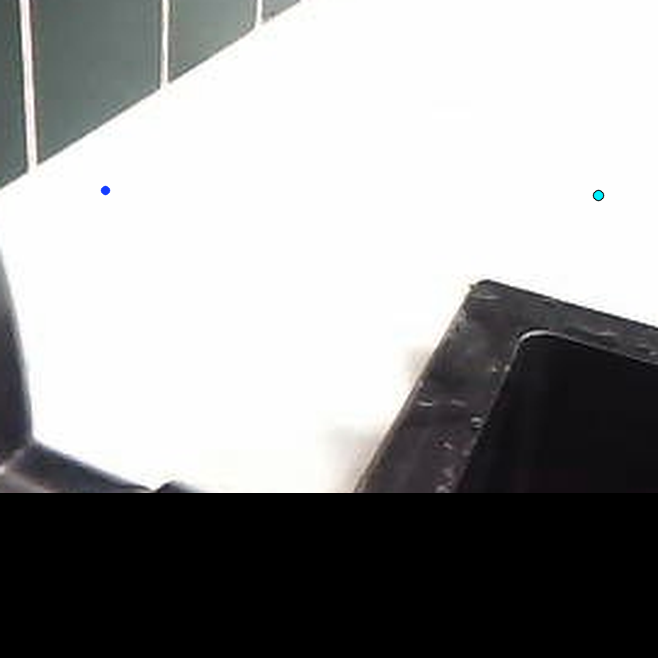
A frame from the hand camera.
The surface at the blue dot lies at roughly 369 mm from the camera.
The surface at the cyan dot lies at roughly 484 mm from the camera.
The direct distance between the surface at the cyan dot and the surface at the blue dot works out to 225 mm.
